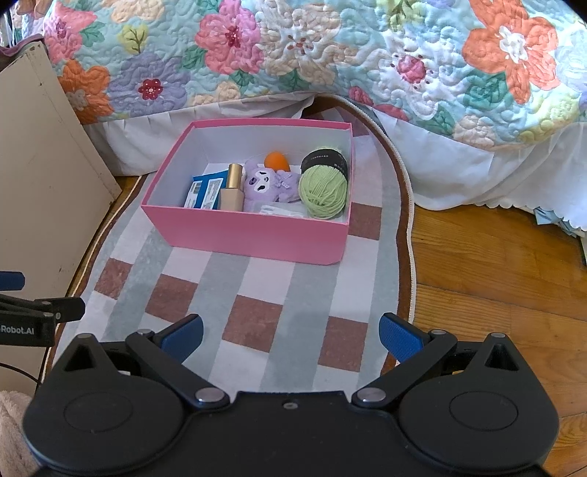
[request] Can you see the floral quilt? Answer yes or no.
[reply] Yes.
